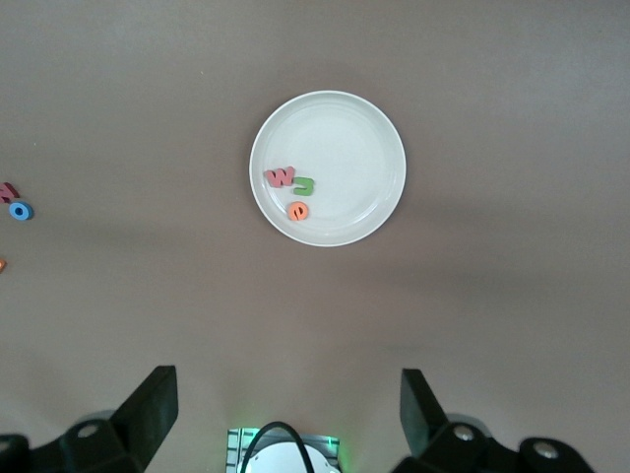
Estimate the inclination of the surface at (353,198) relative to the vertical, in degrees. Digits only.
88
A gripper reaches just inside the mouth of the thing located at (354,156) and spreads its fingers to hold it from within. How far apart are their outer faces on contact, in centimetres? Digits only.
18.8
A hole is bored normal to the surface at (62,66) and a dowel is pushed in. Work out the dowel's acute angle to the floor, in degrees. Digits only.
90
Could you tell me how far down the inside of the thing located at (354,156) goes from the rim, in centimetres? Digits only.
2.1
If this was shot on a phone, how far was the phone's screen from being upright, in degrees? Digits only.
70
